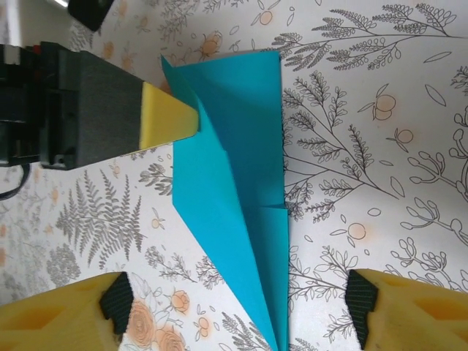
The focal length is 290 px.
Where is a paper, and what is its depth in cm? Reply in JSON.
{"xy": [228, 199], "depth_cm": 17.6}
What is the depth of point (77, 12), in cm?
17.0
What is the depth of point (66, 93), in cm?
14.7
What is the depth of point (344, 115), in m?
0.161
